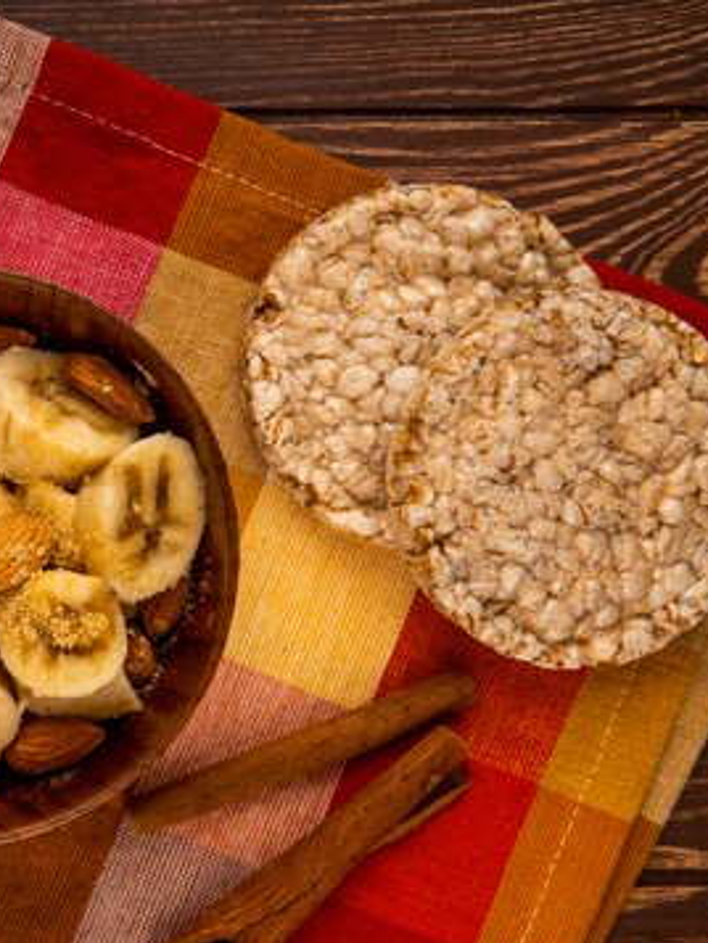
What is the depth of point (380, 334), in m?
0.754
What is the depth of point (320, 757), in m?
0.760
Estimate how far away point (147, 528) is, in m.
0.712
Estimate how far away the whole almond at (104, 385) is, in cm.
71.5
